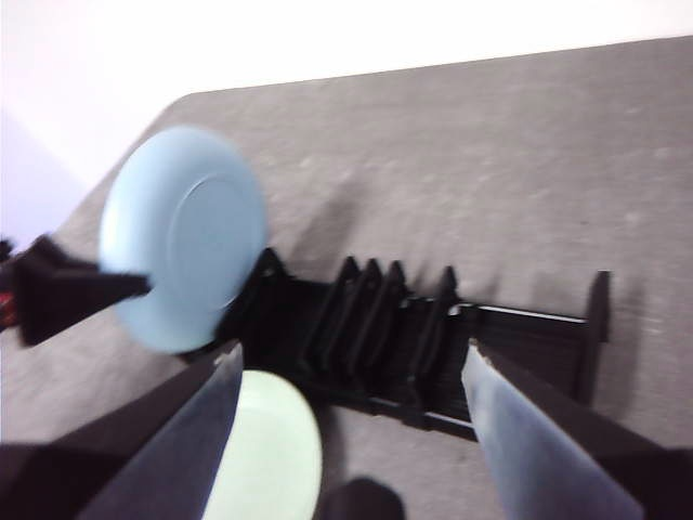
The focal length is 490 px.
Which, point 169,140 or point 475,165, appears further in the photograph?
point 475,165

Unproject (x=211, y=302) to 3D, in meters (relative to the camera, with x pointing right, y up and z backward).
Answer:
(-0.127, -0.039, -0.434)

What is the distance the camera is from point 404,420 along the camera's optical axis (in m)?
0.404

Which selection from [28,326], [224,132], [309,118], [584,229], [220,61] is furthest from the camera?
[220,61]

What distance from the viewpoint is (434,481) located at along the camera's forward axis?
372mm

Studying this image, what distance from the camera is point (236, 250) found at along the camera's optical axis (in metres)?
0.449

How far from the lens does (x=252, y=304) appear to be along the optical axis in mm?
492

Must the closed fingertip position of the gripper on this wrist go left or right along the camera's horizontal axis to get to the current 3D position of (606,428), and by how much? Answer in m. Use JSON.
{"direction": "right", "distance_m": 0.043}

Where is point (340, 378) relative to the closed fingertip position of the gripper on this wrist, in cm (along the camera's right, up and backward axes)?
(-1.3, -7.0, -28.2)

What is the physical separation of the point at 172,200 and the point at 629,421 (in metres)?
0.373

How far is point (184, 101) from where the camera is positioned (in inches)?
38.83

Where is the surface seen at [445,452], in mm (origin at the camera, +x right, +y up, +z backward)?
(70, -151, -382)

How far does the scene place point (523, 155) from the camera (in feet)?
1.797

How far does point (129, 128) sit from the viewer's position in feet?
3.793

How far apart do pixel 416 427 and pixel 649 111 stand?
1.350 ft

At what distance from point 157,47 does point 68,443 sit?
101.6 cm

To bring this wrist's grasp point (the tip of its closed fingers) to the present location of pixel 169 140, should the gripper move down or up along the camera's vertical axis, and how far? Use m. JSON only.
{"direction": "up", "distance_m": 0.124}

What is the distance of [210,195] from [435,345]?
0.226 meters

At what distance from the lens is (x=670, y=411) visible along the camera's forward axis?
343mm

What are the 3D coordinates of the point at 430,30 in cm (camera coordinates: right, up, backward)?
(10.7, 32.3, -69.6)

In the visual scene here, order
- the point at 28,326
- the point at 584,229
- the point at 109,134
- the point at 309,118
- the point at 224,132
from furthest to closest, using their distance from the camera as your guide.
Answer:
the point at 109,134 > the point at 224,132 > the point at 309,118 > the point at 584,229 > the point at 28,326

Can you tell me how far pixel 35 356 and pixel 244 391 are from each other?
359mm

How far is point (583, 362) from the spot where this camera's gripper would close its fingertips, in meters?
0.237

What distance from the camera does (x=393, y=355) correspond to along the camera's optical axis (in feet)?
1.434

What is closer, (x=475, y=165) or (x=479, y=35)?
(x=475, y=165)

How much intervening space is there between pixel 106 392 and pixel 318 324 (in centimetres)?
30.9

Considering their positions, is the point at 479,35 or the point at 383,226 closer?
the point at 383,226
